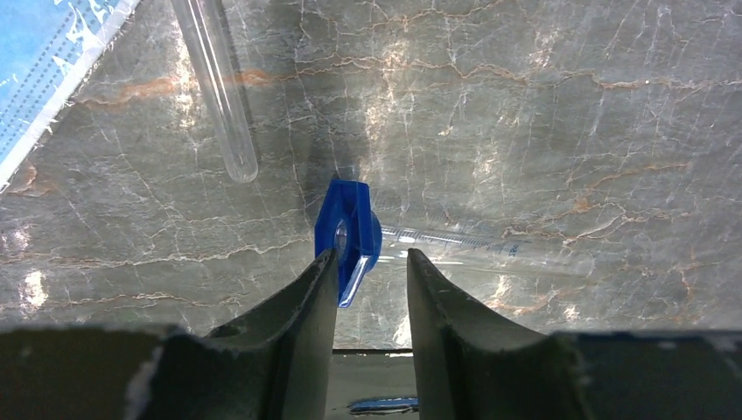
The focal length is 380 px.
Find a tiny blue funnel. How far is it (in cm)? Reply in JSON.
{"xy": [348, 228], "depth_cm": 14.9}
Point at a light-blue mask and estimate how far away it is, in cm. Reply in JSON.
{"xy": [44, 61], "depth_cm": 12.5}
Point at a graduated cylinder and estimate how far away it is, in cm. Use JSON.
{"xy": [490, 243], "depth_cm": 22.4}
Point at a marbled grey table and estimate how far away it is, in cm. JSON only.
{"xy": [569, 105], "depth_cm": 18.0}
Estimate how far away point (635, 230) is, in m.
0.247
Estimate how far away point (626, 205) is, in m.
0.231
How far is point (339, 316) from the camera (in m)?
0.233
